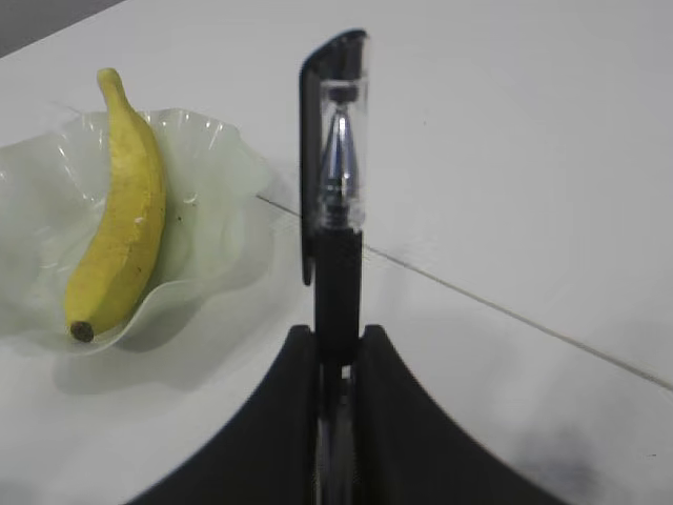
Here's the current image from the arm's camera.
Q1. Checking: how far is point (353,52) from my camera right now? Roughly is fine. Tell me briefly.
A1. 10 cm or so.

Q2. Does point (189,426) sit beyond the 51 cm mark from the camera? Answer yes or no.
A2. no

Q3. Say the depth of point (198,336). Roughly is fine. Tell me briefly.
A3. 31 cm.

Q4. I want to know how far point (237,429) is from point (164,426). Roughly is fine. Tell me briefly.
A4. approx 22 cm

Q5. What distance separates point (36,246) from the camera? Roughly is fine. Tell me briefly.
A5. Roughly 37 cm.

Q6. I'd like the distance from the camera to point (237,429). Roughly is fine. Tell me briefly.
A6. 8 cm from the camera.

